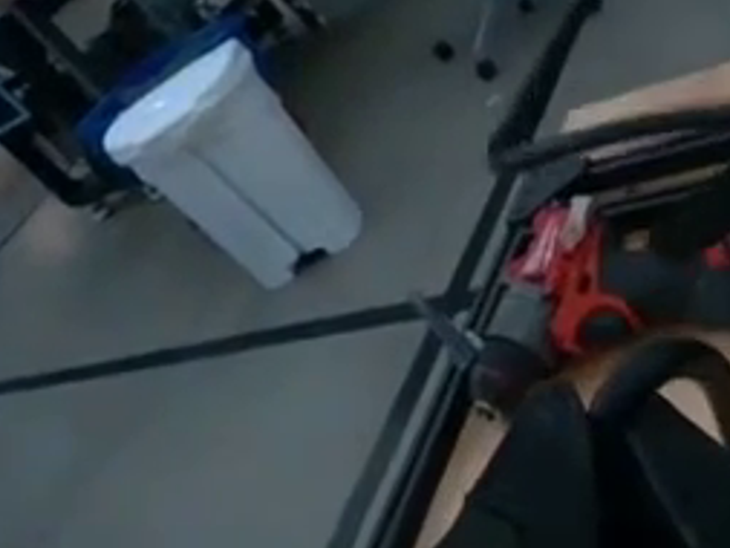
the spot at pixel column 393, row 154 camera depth (feet): 10.2
depth at the spot at pixel column 93, row 76 (feet): 12.6
the spot at pixel column 70, row 286 camera depth (feet): 13.7
the spot at pixel column 50, row 220 depth beyond the spot at pixel column 454, row 50 (feet): 5.5
lens-to-spot at pixel column 515, row 258 distance (feet): 2.1
the spot at pixel column 307, row 422 camera depth (feet): 7.6
